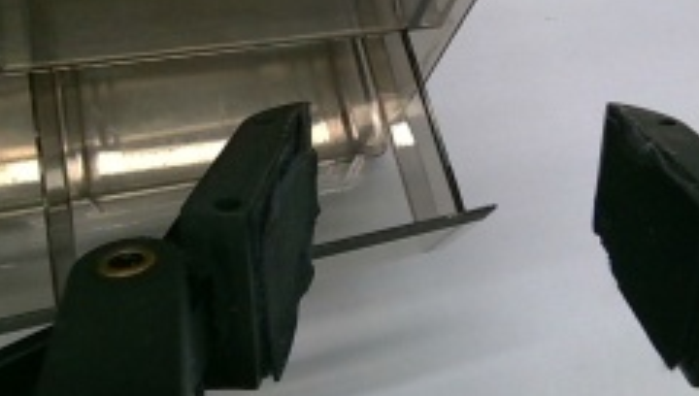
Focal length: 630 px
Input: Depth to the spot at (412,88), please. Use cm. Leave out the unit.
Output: 14
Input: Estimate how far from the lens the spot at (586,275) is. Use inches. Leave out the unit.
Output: 7
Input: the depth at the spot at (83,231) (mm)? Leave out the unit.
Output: 172
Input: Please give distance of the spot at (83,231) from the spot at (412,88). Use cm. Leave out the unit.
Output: 9
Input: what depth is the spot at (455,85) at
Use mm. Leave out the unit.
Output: 200
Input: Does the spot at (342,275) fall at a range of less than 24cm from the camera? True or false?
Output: true
